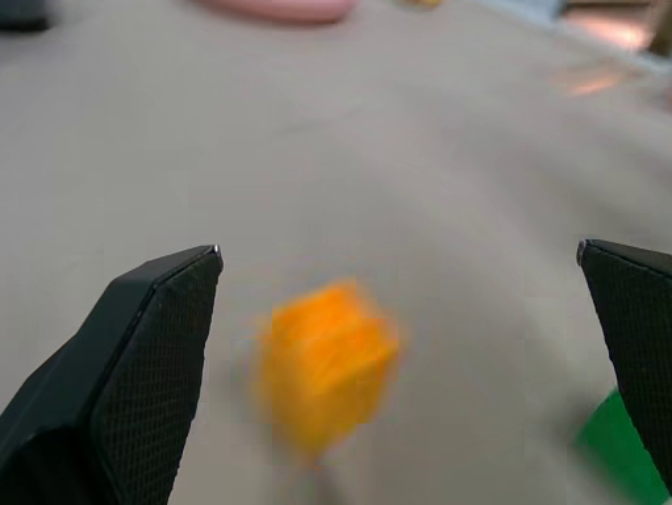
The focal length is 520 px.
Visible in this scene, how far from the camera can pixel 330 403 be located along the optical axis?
0.153 meters

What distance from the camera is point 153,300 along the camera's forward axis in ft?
0.239

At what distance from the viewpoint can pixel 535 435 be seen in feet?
0.594

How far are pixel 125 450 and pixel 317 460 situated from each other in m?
0.110

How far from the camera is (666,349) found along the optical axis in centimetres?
7.3

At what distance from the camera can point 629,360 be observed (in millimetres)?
84

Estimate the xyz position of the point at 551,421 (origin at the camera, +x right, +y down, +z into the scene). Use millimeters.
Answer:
(79, 62, 186)

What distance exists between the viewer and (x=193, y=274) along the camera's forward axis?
8.8 cm

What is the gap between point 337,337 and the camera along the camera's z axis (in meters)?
0.154

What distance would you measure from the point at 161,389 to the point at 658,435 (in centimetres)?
7.3

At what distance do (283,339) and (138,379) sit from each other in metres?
0.089

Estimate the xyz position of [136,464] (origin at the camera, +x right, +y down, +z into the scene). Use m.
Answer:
(-0.025, 0.027, 0.067)

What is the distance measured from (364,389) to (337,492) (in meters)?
0.031

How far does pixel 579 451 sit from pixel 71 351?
17.5 cm

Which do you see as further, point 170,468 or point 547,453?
point 547,453

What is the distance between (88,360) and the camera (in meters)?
0.064

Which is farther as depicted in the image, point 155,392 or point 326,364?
point 326,364

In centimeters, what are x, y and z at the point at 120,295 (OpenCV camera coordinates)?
(-3.0, 0.6, 7.3)

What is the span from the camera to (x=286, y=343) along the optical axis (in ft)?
0.506

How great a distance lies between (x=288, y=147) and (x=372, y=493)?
214mm
